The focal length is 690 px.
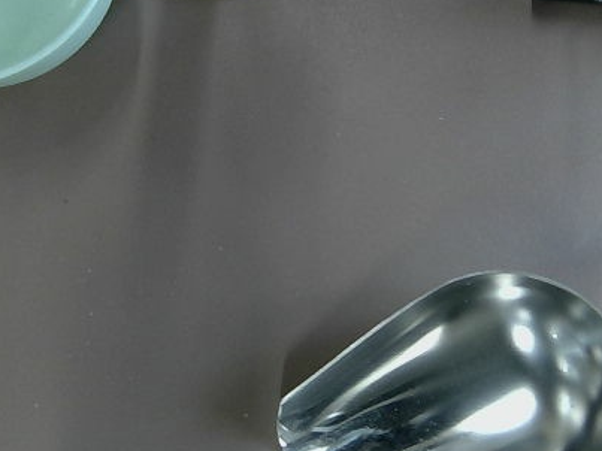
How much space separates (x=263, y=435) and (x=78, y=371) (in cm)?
9.2

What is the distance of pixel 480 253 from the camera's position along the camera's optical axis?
32.4 cm

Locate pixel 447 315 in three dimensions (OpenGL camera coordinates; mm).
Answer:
(62, -38, -298)

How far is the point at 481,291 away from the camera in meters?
0.292

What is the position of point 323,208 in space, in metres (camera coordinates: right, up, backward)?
(0.010, 0.008, -0.326)

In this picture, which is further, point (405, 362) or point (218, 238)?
point (218, 238)

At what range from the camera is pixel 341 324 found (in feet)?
1.063

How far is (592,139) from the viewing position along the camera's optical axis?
0.325 meters

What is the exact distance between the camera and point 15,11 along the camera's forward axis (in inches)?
12.85

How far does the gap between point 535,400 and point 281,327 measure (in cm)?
11.4

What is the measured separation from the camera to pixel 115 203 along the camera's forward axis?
32.8 centimetres

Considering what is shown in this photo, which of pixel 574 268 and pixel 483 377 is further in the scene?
pixel 574 268

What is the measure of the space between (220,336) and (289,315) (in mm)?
34

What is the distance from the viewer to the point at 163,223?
12.88 inches

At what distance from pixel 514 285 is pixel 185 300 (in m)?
0.147

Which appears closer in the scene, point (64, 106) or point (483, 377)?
point (483, 377)

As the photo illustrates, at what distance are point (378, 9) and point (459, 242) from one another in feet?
0.386

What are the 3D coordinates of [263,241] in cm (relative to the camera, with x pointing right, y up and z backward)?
(-1.8, -0.7, -32.6)

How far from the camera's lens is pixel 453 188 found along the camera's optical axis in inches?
12.81

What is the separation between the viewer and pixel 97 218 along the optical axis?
328 mm

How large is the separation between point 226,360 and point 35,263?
10.3 centimetres
